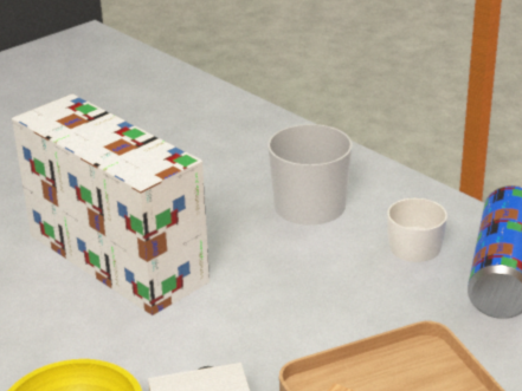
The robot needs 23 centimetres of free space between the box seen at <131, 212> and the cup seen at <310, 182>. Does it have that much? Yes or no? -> No
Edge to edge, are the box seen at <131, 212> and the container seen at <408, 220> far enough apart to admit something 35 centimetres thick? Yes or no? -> No
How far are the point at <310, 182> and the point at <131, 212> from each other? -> Approximately 19 centimetres
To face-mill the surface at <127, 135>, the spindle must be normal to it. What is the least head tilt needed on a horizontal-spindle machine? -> Approximately 90°
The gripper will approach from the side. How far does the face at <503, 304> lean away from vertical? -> Approximately 0°
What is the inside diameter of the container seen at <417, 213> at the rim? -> Approximately 5 centimetres
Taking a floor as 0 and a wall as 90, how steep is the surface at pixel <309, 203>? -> Approximately 86°
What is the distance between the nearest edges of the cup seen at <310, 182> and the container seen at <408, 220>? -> Approximately 6 centimetres
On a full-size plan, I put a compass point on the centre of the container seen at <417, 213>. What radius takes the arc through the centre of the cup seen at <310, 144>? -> Approximately 12 centimetres
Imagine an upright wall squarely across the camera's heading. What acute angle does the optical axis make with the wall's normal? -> Approximately 32°
